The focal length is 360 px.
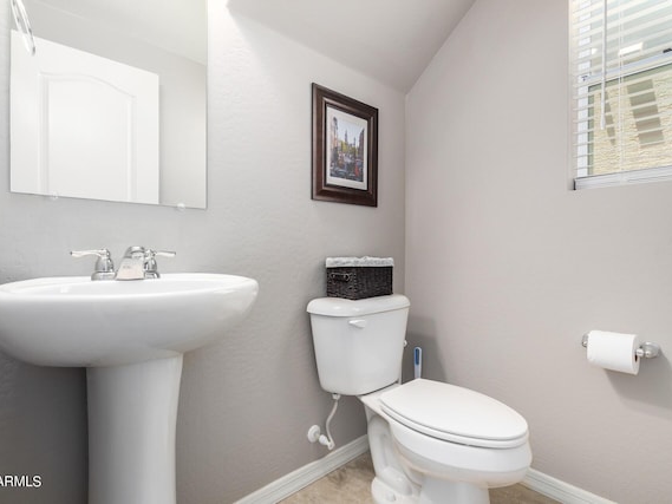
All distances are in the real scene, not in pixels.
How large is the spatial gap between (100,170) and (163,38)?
1.59 feet

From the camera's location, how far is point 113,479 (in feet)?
2.87

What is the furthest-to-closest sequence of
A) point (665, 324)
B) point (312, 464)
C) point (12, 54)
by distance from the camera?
point (312, 464), point (665, 324), point (12, 54)

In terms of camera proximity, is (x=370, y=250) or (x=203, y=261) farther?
(x=370, y=250)

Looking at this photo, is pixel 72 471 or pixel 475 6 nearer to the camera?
pixel 72 471

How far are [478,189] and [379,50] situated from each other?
2.63ft

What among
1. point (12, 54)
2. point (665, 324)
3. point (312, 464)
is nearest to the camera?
point (12, 54)

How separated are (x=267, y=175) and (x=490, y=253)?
3.42ft

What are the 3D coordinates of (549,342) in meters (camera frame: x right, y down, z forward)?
(0.87, 0.37, 1.47)

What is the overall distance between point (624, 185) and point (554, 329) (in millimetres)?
593

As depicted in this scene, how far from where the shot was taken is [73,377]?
3.29 feet

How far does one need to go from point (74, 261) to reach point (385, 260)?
1.12m

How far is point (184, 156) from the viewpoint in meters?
1.21

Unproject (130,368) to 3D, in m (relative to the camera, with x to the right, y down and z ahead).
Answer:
(-0.48, 0.27, 0.85)

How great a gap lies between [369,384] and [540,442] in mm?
759

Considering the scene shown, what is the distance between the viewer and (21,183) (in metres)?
0.93

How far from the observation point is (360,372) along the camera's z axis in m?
1.43

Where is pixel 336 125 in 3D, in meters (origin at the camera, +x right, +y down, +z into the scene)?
(0.00, -0.57, 1.63)

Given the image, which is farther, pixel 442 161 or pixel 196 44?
pixel 442 161

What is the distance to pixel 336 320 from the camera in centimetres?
143

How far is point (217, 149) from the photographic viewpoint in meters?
1.28

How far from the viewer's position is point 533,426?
1.52 meters

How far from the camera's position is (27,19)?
94 cm
